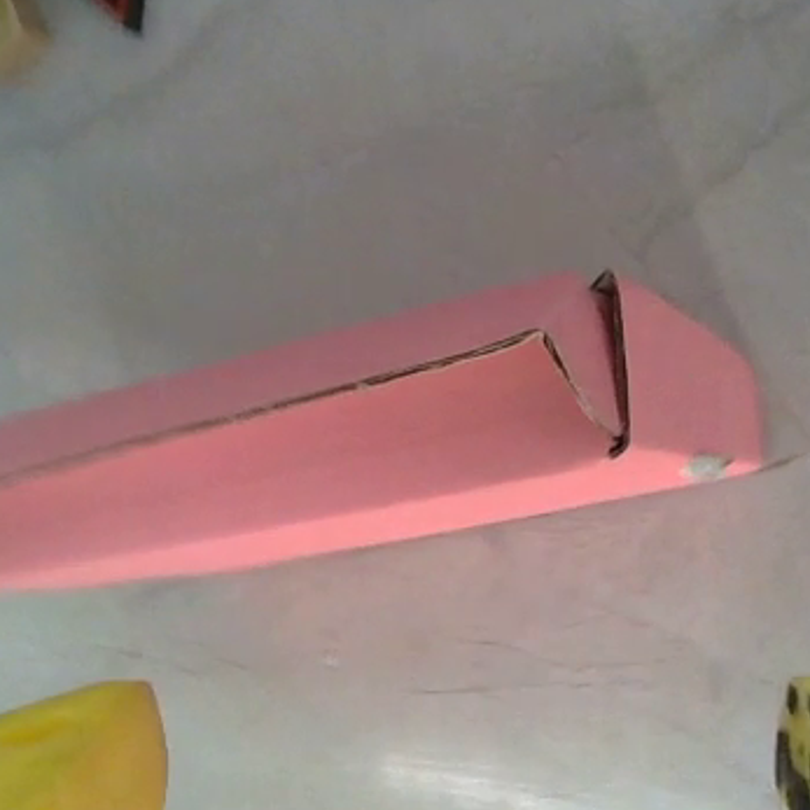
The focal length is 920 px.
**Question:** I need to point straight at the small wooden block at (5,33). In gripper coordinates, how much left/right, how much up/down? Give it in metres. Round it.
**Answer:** You'd move 0.18 m left and 0.04 m up.

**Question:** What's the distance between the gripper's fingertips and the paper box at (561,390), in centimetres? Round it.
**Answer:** I estimate 6 cm.

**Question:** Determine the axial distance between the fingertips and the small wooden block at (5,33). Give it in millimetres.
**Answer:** About 323 mm, forward only.

